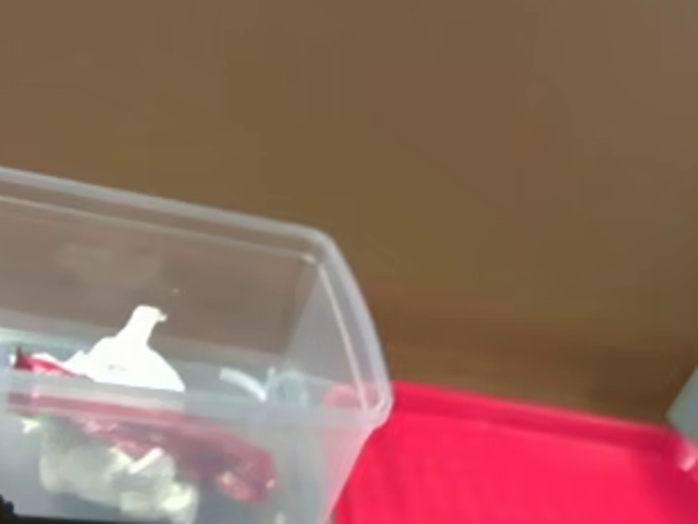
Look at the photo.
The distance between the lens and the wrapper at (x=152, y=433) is 279 mm.
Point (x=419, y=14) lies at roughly 577 mm from the camera.
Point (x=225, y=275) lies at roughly 451 mm from the camera.
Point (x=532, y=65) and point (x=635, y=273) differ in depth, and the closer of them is point (x=532, y=65).
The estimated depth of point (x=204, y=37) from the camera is 558 mm.
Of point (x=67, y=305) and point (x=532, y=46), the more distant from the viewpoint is point (x=532, y=46).
